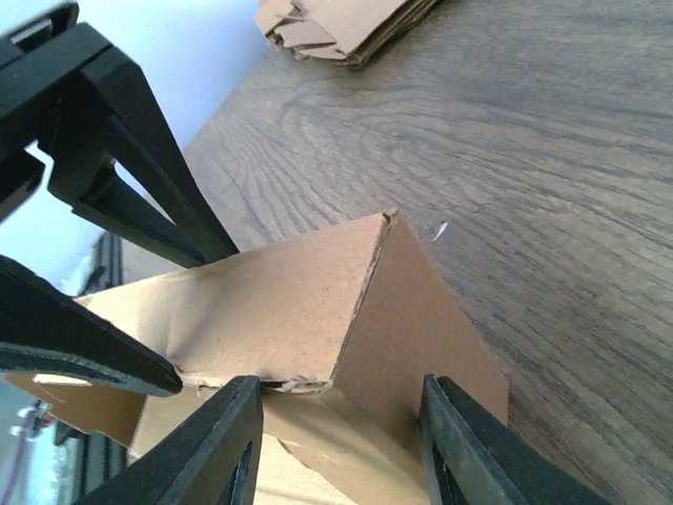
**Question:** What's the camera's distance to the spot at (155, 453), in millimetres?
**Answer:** That's 60 millimetres.

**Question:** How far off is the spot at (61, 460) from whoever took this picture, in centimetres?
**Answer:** 34.8 centimetres or so.

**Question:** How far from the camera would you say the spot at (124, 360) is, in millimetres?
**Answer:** I'd estimate 107 millimetres.

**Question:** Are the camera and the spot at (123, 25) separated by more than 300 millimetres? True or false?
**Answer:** true

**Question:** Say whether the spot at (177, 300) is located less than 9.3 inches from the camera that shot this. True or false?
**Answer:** true

